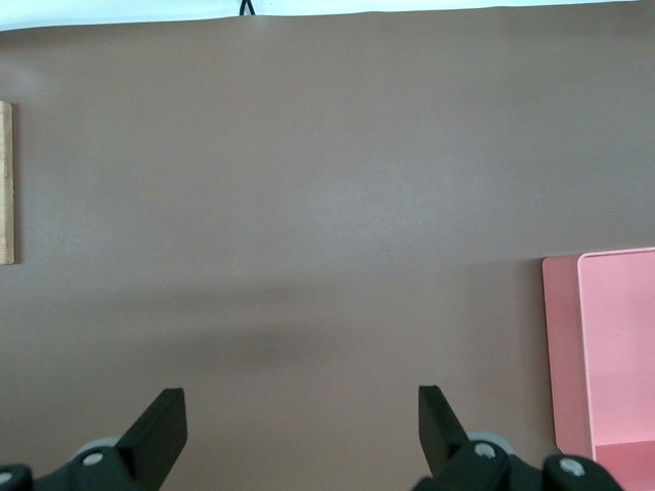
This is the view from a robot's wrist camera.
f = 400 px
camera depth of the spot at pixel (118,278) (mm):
592
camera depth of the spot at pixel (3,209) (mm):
573
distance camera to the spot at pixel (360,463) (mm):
601
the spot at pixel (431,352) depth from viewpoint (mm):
606
